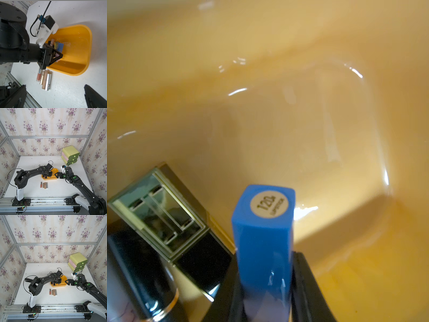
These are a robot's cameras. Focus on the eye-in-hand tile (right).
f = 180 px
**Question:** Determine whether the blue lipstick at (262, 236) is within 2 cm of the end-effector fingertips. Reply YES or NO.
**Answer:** NO

